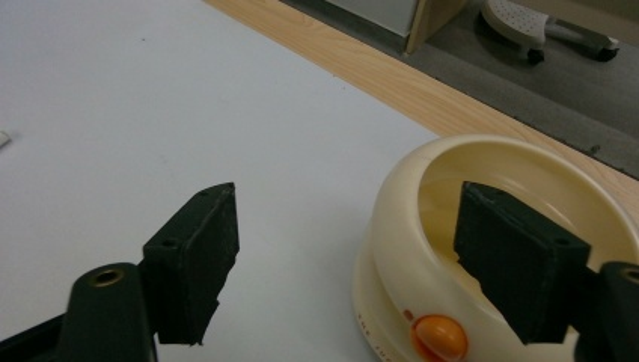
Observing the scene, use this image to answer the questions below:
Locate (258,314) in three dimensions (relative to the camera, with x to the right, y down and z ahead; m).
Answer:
(-0.035, 0.077, 0.189)

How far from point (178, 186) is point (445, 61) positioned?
4.738 ft

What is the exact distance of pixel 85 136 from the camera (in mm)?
262

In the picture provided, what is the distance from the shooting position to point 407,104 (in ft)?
1.095

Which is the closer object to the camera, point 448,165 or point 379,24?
point 448,165

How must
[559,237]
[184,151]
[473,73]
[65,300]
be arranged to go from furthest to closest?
[473,73]
[184,151]
[65,300]
[559,237]

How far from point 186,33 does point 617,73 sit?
72.33 inches

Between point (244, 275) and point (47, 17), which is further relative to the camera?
point (47, 17)

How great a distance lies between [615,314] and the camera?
0.058 metres

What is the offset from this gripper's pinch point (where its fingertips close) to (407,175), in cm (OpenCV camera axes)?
(3.0, -1.1, 3.0)

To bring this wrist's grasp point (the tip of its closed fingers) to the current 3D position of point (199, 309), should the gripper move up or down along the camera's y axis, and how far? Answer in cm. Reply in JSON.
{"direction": "down", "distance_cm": 2.0}

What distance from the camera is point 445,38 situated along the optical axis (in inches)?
59.78

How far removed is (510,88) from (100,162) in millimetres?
1483

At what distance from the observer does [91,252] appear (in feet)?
0.674

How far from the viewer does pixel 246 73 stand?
319 millimetres

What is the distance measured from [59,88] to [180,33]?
0.128m

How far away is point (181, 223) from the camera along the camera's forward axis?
0.076m

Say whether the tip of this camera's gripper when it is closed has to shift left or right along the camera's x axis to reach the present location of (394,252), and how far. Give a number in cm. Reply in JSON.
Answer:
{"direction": "right", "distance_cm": 2.0}

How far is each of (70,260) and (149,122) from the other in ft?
0.402

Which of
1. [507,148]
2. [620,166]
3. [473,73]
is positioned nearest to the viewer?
[507,148]

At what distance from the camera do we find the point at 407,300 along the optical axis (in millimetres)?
117

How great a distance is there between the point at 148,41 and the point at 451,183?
0.336m

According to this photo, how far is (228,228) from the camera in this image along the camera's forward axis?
0.091 m

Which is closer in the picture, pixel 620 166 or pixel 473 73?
pixel 620 166

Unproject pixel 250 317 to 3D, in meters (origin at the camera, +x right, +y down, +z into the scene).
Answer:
(-0.039, 0.078, 0.188)

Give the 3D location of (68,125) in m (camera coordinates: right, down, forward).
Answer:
(-0.206, -0.046, 0.268)

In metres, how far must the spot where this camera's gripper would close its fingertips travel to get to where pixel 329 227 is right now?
0.115
